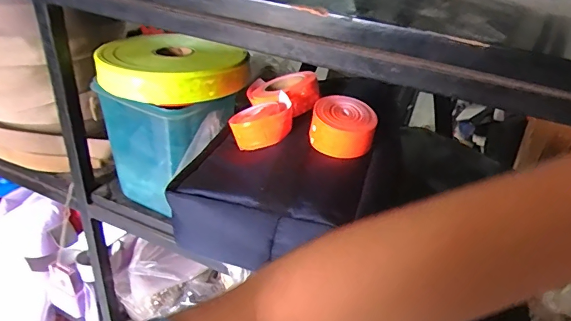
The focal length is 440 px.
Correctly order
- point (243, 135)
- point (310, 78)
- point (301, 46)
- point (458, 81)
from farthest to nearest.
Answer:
point (310, 78), point (243, 135), point (301, 46), point (458, 81)

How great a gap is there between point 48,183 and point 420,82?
479 mm

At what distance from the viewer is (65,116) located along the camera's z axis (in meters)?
0.511

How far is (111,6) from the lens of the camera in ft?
1.213

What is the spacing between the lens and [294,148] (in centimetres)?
36.6

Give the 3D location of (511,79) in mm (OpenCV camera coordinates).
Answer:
(146, -52, 282)

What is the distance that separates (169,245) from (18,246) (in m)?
0.391

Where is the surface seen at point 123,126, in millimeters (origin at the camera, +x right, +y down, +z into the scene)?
(-169, -35, 454)

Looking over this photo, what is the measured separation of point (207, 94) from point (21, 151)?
28.9 cm

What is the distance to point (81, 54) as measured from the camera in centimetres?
52.2

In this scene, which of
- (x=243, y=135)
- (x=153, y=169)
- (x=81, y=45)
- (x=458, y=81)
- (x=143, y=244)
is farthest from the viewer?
(x=143, y=244)

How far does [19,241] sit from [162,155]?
1.473 ft

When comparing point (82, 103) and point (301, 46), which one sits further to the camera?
point (82, 103)

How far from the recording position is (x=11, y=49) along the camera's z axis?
47.2 cm

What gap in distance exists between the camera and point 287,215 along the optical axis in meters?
0.307

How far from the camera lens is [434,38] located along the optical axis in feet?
0.942

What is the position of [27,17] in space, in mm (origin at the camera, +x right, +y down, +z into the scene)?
(-270, -150, 455)

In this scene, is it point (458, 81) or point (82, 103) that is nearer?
point (458, 81)

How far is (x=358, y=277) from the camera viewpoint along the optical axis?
0.209 meters

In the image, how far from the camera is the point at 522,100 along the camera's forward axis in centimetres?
28.1

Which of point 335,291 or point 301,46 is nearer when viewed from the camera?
point 335,291

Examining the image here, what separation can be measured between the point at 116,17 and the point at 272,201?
8.41 inches

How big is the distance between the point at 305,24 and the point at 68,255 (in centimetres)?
57.3
